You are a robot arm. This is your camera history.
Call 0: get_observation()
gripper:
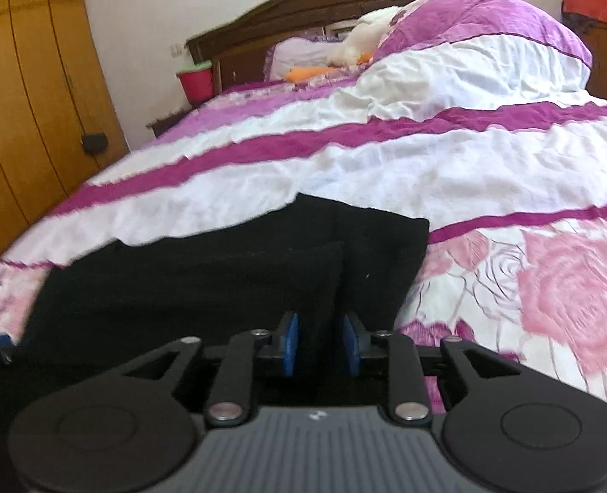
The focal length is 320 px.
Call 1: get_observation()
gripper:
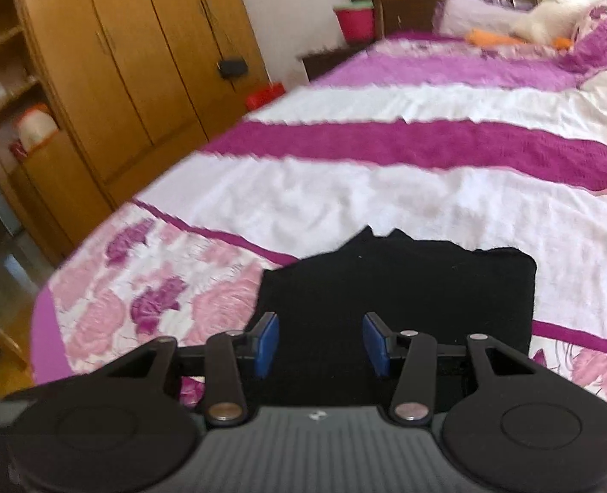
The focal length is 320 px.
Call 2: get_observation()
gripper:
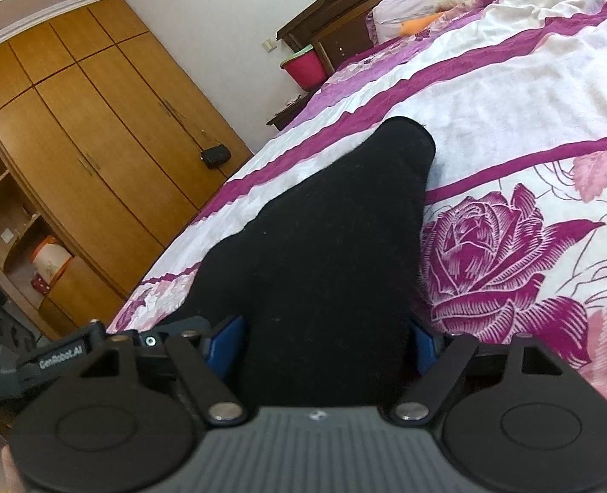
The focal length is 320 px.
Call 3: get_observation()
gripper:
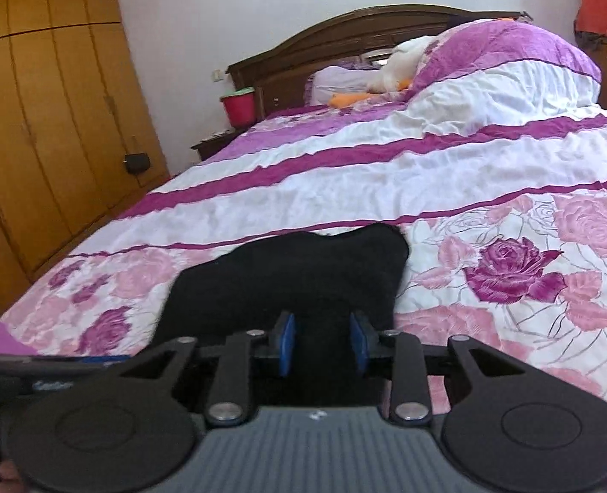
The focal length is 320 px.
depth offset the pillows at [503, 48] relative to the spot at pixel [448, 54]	-24.9 cm
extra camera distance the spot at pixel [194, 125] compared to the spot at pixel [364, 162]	185.6 cm
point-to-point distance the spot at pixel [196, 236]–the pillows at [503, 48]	96.2 cm
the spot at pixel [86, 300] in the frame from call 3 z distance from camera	39.7 cm
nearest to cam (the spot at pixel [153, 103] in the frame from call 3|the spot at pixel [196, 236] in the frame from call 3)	The spot at pixel [196, 236] in the frame from call 3
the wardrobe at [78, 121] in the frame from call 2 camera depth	159.0 cm
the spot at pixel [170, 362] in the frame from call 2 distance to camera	7.8 cm
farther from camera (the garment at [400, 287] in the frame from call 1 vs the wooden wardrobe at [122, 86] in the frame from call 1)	The wooden wardrobe
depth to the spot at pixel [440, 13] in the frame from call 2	98.1 cm
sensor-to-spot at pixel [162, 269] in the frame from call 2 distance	60.6 cm
